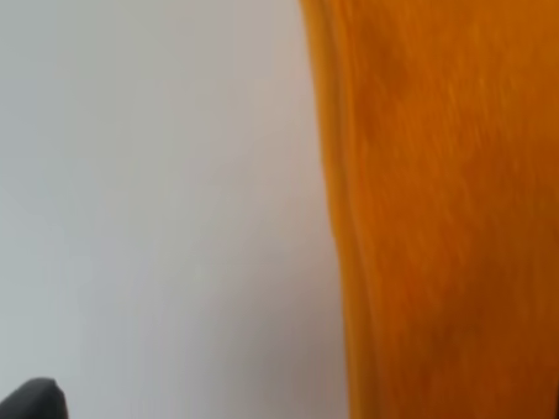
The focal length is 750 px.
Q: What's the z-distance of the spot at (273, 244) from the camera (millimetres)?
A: 180
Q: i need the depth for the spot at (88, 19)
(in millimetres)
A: 185
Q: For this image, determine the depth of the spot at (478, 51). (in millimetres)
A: 178
